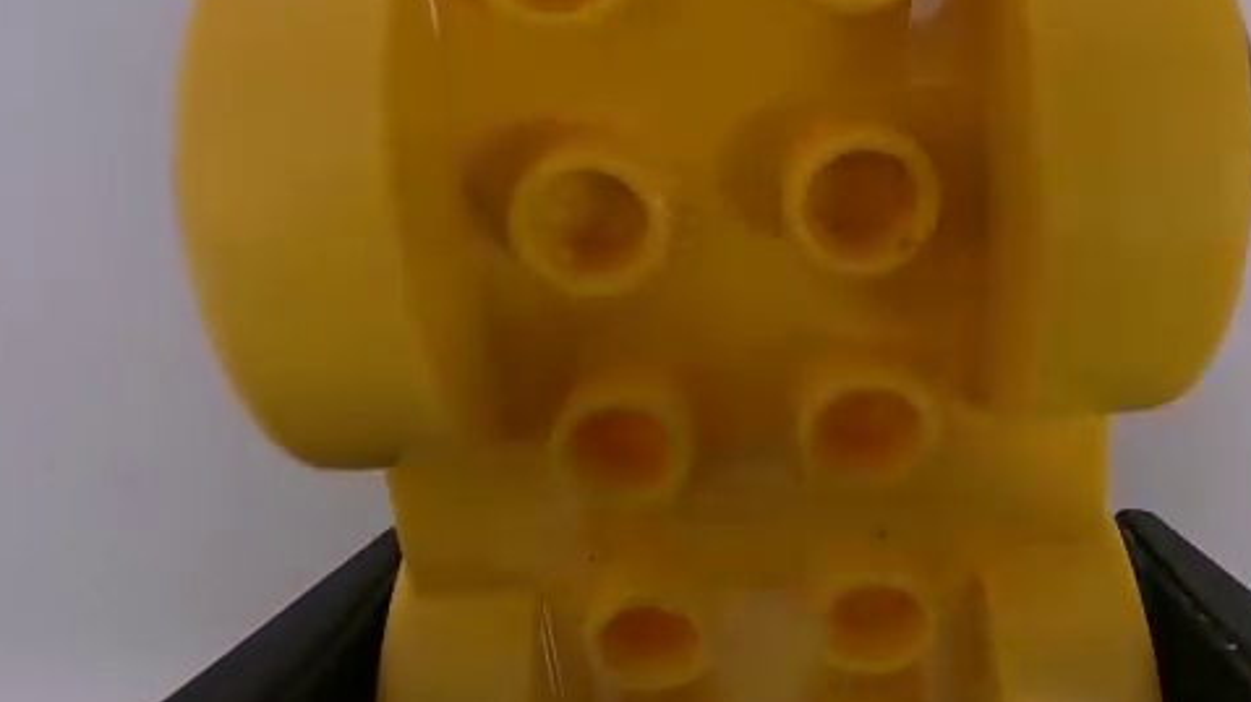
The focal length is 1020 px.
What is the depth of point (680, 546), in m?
0.074
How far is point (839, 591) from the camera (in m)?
0.074
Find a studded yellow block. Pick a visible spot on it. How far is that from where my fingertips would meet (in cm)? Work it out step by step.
Where the fingertips would meet: pixel (771, 575), depth ≈ 9.5 cm
Studded yellow block: pixel (711, 181), depth ≈ 6.6 cm
Ahead = object depth - fingertip depth = 6.6 - 9.5 = -2.9 cm
Right of the fingertips ≈ -0.4 cm
Down from the fingertips ≈ -3.6 cm
Distance = sqrt(ahead^2 + right^2 + down^2) = sqrt((-2.9)^2 + (-0.4)^2 + (-3.6)^2) = 4.6 cm
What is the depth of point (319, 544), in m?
0.114
